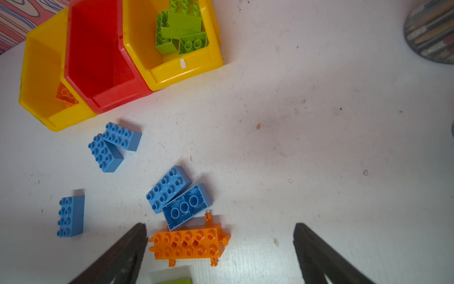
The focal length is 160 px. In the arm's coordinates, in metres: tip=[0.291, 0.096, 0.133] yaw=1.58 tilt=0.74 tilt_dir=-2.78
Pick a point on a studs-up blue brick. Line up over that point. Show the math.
Studs-up blue brick: pixel (175, 181)
Spot straight below the gripper: (249, 204)
Error right in the picture ~ -0.100 m
Error up in the picture ~ 0.026 m
Picture right, in the arm's axes = (cos(yaw), sin(yaw)) = (cos(1.58), sin(1.58)) = (-0.009, 1.000)
Picture up, in the arm's axes = (-sin(yaw), cos(yaw)) = (-1.000, -0.009)
Move = error right * picture right + error up * picture up = -0.100 * (-0.009, 1.000) + 0.026 * (-1.000, -0.009) = (-0.025, -0.100) m
New position = tip + move = (0.291, 0.096) + (-0.025, -0.100) = (0.266, -0.004) m
Distance to move = sqrt((-0.025)**2 + (-0.100)**2) = 0.103 m
Lined up to begin with (within 0.02 m)? 0.103 >= 0.02, so no
